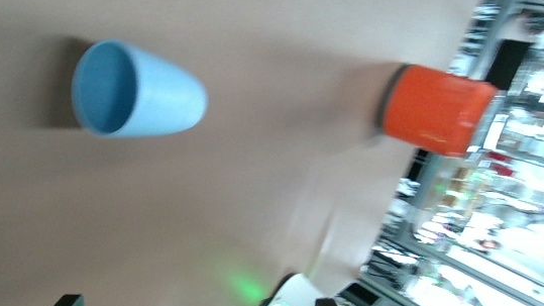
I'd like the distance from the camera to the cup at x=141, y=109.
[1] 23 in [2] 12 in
2
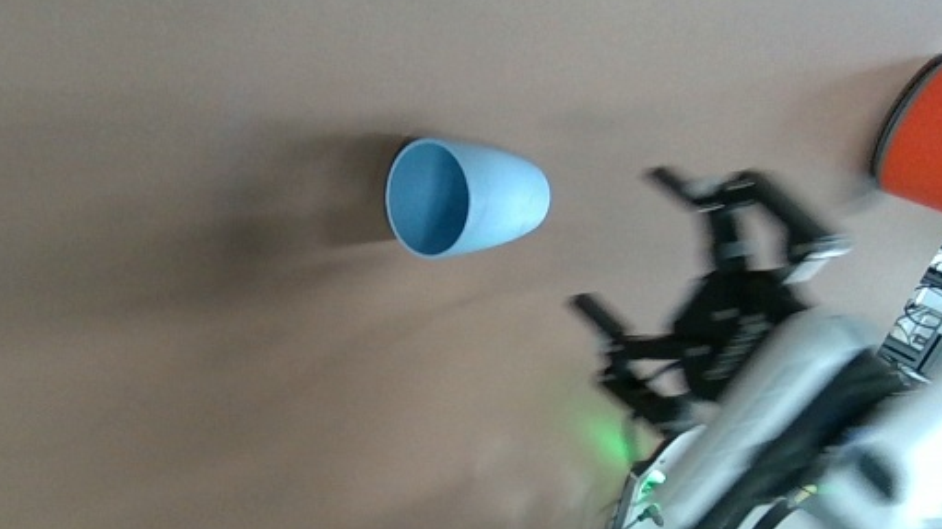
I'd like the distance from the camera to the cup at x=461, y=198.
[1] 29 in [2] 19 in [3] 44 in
2
